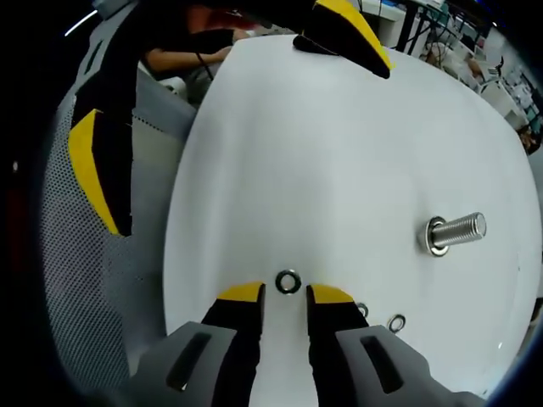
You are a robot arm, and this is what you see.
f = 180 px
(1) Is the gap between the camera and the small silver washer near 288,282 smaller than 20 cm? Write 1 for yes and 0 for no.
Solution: 1
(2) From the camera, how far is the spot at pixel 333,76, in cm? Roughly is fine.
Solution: 18 cm.
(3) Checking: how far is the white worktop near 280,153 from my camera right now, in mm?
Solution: 156 mm.
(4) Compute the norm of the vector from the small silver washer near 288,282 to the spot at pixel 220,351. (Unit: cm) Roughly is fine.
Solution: 9 cm.
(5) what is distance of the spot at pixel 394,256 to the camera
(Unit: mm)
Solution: 122 mm.
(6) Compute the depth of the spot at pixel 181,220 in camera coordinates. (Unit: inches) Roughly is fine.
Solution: 6 in.
